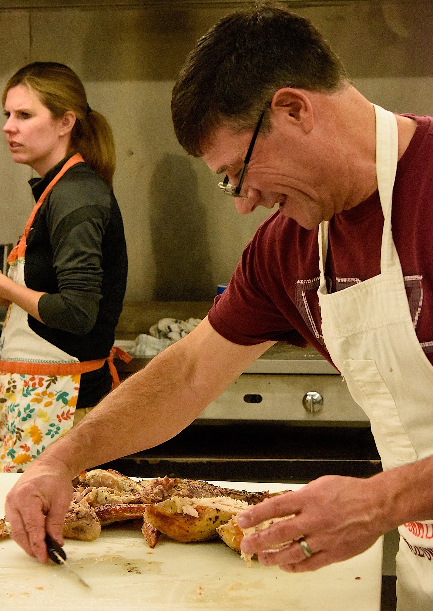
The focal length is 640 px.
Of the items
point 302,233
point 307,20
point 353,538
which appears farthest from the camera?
point 302,233

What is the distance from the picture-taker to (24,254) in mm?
2340

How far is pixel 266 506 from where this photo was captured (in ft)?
3.29

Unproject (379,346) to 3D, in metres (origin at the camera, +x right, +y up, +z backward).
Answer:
(0.30, -0.08, -1.21)

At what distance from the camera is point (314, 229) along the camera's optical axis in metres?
1.39

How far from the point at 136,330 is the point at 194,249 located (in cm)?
58

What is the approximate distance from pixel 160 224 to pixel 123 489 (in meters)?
2.36

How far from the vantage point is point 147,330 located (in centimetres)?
359

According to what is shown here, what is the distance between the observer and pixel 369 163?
3.96 ft

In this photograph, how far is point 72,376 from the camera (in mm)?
2330

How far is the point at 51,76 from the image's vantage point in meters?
2.36

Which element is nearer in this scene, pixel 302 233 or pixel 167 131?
pixel 302 233

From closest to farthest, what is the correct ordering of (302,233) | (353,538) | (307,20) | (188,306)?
1. (353,538)
2. (307,20)
3. (302,233)
4. (188,306)

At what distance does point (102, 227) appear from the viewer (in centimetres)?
228

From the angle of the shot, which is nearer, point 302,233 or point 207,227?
point 302,233

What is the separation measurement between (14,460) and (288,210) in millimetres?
1484

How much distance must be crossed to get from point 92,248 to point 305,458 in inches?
50.0

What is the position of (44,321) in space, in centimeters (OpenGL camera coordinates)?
(-59, -6, -222)

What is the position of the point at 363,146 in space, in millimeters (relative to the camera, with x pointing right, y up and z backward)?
(275, 298, -1205)

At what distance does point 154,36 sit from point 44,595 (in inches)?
125

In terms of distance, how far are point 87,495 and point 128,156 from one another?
8.53 ft

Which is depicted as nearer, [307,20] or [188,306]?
[307,20]

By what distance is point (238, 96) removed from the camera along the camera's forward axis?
3.72 feet
